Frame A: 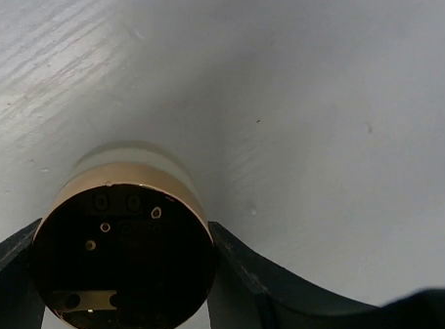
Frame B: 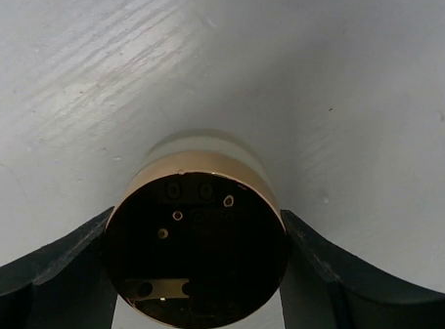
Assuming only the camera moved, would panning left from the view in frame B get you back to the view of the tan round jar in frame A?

no

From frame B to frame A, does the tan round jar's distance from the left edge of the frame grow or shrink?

shrink

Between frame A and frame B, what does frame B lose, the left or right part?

right

